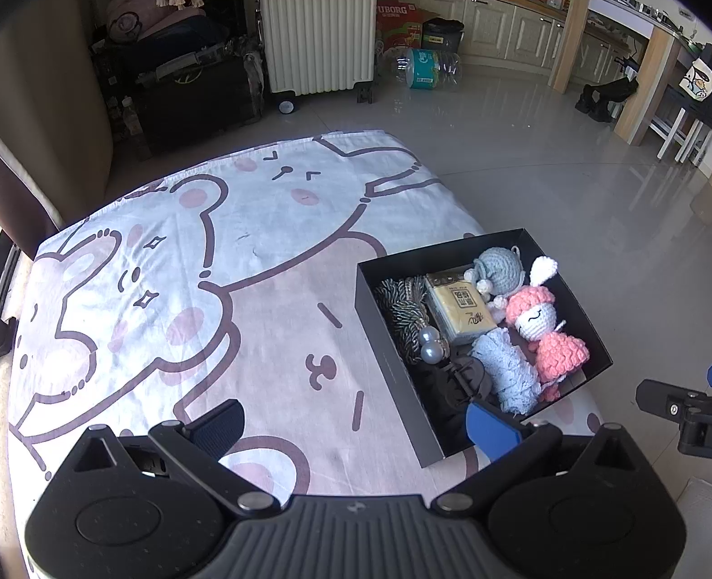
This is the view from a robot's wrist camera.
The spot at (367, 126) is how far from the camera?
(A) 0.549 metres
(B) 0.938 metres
B
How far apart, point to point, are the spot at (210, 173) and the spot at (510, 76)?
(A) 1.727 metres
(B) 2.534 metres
A
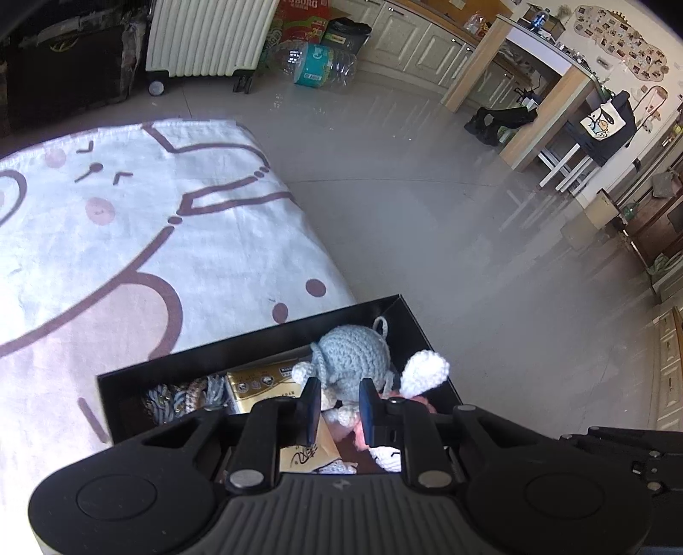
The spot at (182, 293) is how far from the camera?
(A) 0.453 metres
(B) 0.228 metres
B
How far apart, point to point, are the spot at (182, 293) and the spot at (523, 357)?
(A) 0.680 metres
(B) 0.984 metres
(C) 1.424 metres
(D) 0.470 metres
A
